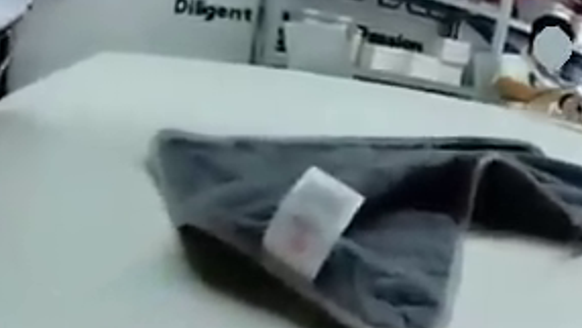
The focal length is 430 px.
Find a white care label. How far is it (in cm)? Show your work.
Pixel: (312, 216)
Edge pixels: (284, 261), (336, 179)
Apparent size = √((336 − 284)² + (261 − 179)²) = 97 px
True size ≈ 4.5 cm
Distance = focal length × true size ÷ apparent size = 430 × 4.5 ÷ 97 = 19.9 cm
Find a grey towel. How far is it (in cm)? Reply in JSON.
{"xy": [385, 284], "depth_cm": 20.7}
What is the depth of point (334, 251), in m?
0.204
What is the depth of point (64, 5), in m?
2.121
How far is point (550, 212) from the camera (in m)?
0.361
